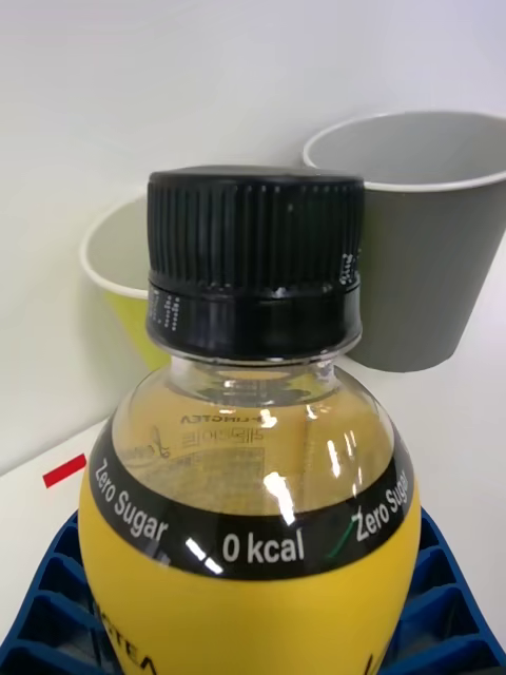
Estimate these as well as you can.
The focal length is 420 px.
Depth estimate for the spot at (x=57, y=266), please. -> 36.8 centimeters.
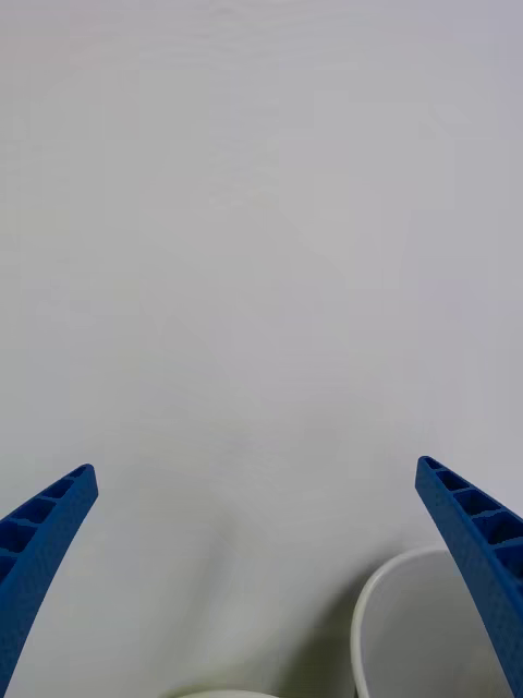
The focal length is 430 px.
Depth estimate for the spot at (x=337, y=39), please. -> 30.3 centimeters.
